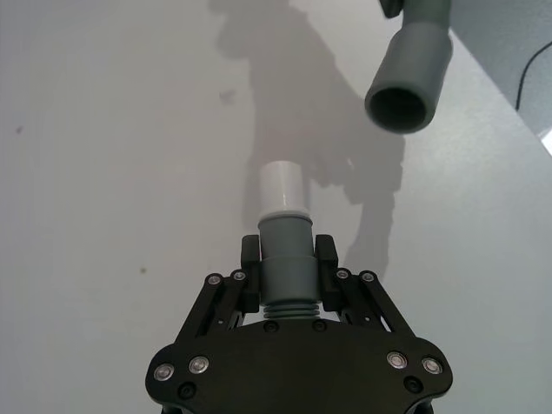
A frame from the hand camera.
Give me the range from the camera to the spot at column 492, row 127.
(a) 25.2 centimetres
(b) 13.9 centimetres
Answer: (a) 25.2 centimetres
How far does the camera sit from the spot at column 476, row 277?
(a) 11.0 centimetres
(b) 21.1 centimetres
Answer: (b) 21.1 centimetres
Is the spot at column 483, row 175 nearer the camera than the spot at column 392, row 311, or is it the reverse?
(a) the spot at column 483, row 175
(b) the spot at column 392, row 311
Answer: (b) the spot at column 392, row 311
